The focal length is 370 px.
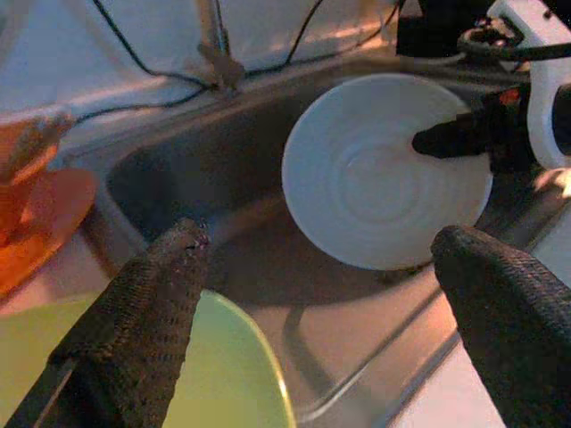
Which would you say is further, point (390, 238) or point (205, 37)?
point (205, 37)

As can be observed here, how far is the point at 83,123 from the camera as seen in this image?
0.46 metres

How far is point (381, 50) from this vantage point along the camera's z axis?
0.66 m

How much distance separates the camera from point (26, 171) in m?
0.26

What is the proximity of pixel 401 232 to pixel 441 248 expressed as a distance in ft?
0.69

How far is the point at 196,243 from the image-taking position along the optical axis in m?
0.09

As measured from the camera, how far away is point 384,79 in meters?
0.30

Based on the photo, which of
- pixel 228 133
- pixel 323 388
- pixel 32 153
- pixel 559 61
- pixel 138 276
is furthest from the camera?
pixel 228 133

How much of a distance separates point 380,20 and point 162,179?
566 millimetres

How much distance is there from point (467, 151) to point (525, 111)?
0.05m

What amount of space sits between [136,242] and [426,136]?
249 millimetres

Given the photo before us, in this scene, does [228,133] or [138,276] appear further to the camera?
[228,133]

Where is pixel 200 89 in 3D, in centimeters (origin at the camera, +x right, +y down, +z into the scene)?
(-12.8, -19.1, 53.0)

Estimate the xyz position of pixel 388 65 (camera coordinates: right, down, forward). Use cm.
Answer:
(16.8, -25.4, 59.2)

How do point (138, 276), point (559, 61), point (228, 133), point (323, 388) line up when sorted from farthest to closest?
point (228, 133)
point (559, 61)
point (323, 388)
point (138, 276)

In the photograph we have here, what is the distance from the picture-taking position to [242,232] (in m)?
0.53

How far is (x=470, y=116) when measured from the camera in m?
0.27

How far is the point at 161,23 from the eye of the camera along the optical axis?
464 millimetres

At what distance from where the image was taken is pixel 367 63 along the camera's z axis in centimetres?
60.7

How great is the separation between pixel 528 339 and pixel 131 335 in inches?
2.74

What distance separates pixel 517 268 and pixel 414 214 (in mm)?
239

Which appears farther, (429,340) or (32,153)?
(32,153)

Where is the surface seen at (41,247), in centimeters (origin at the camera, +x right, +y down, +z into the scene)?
(-18.1, 2.1, 26.5)
